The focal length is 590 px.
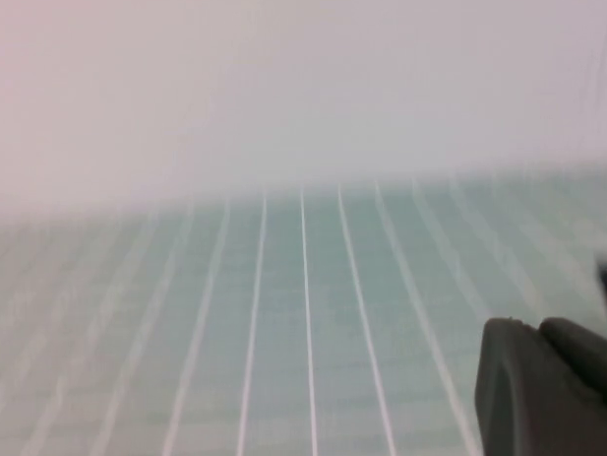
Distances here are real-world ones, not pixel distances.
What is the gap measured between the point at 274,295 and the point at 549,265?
24.8cm

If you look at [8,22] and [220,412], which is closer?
[220,412]

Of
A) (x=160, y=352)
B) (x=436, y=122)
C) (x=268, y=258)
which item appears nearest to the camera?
(x=160, y=352)

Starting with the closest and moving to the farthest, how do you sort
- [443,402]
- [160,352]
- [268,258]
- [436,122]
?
[443,402] → [160,352] → [268,258] → [436,122]

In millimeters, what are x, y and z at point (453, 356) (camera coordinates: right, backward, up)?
(109, -436, -94)

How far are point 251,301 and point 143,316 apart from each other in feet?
0.323

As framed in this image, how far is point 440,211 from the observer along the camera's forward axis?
0.673 meters

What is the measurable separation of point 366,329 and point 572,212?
29.3 cm

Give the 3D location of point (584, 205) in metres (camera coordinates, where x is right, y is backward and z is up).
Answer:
(0.300, -0.642, 0.024)

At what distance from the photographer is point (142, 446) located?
0.387 metres

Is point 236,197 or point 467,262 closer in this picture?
point 467,262

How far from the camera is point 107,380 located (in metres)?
0.456

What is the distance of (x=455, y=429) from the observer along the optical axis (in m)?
0.370

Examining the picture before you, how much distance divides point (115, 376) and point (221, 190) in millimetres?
329

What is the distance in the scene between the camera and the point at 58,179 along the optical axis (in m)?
0.721

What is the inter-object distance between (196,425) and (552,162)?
1.858 feet

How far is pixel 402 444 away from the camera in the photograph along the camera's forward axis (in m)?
0.364

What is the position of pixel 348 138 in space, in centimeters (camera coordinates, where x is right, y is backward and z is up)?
(5.5, -72.6, 10.9)

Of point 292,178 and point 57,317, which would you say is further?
point 292,178

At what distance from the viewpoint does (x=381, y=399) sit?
1.319ft

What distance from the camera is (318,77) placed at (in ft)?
2.243

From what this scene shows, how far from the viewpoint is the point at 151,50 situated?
2.153 ft

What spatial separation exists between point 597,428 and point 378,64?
0.648 metres
